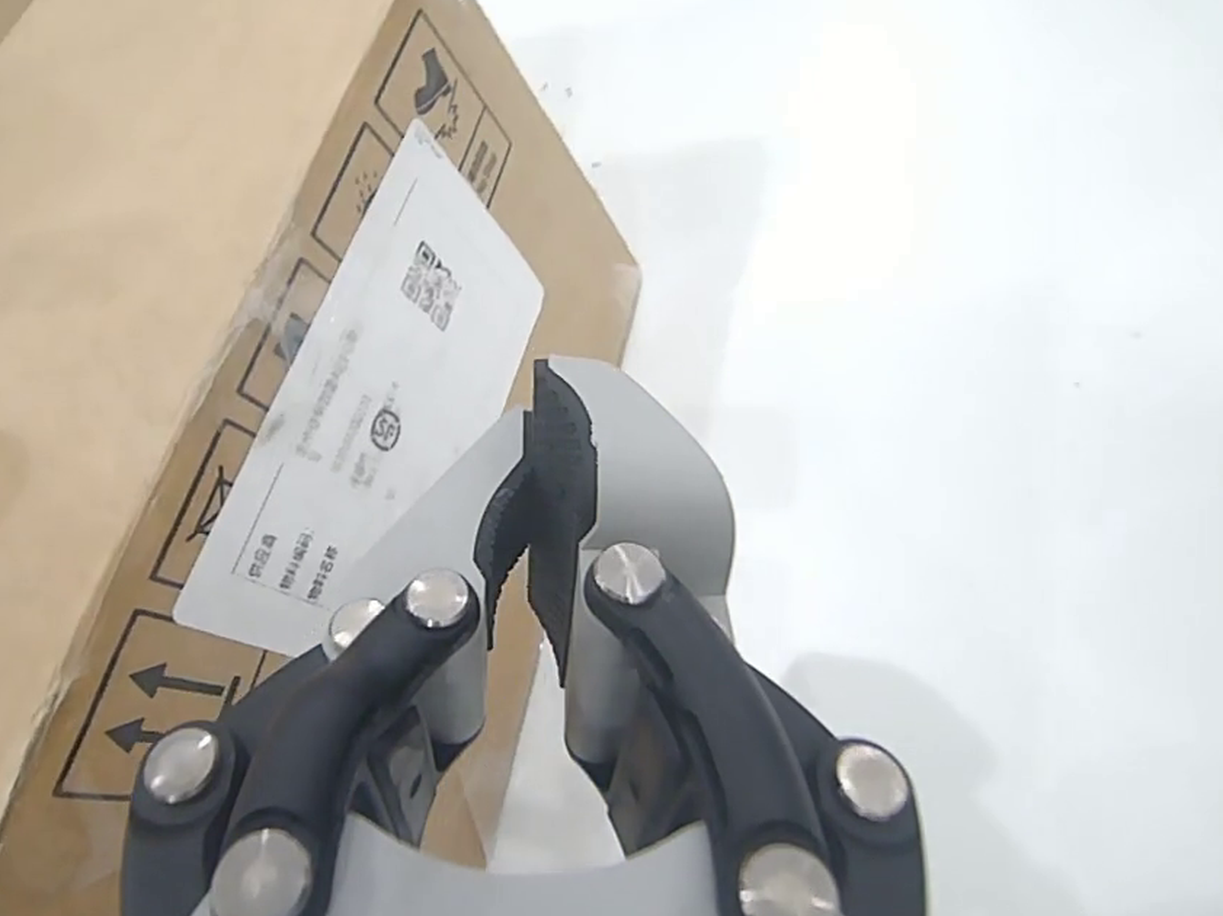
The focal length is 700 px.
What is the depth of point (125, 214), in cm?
15.1
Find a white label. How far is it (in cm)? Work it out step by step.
Position in the image: (409, 358)
Edges: (267, 647), (485, 208)
Span in pixels = sqrt((485 - 267)^2 + (647 - 208)^2) = 490 px
Real span ≈ 12.3 cm
Distance from the camera = focal length * real span / span in pixels = 700 * 12.3 / 490 = 17.6 cm
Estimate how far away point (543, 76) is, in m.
0.394
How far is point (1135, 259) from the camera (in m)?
0.205
